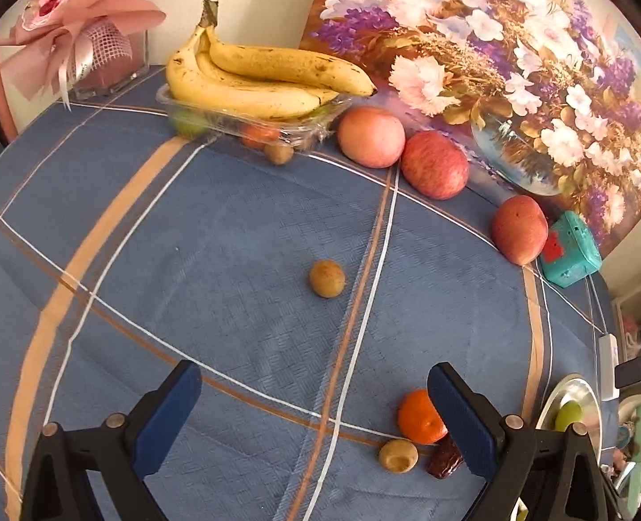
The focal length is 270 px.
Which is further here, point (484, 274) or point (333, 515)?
point (484, 274)

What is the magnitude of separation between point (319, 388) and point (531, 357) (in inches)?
8.94

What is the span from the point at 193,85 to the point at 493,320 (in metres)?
0.358

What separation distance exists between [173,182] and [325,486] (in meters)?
0.270

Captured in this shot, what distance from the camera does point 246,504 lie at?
11.3cm

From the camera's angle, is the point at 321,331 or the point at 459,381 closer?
the point at 459,381

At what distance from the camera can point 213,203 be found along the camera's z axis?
0.696ft

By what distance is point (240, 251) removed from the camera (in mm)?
197

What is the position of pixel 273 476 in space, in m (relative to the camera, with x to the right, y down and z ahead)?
(-0.028, 0.132, 0.127)

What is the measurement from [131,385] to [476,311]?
28.2cm

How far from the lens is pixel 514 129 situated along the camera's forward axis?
9.56 inches

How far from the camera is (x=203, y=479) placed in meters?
0.115

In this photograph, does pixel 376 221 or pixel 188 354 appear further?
pixel 376 221

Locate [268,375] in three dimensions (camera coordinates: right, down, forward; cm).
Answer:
(-3.3, 7.3, 16.0)

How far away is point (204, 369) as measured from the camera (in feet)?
0.496

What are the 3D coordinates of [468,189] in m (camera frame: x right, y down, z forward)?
(0.200, -0.099, 0.322)

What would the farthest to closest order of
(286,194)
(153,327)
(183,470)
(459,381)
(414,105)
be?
(414,105) → (286,194) → (153,327) → (183,470) → (459,381)

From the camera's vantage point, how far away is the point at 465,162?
252mm

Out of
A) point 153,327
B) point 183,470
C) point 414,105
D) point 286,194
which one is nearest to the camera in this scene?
point 183,470

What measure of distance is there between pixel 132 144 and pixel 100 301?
184 millimetres

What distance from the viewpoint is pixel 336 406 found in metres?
0.160

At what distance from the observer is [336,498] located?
0.126 m

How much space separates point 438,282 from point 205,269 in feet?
0.623
